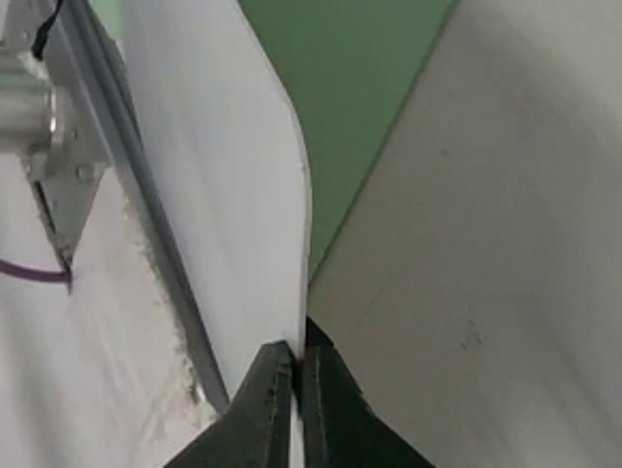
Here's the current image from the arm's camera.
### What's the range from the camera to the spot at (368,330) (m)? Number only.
0.281

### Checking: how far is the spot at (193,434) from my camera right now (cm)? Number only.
38.4

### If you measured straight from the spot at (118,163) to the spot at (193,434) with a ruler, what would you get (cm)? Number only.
15.1

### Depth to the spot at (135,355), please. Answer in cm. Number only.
43.7

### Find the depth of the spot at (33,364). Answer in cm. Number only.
60.4

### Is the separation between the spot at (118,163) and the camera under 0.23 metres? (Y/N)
N

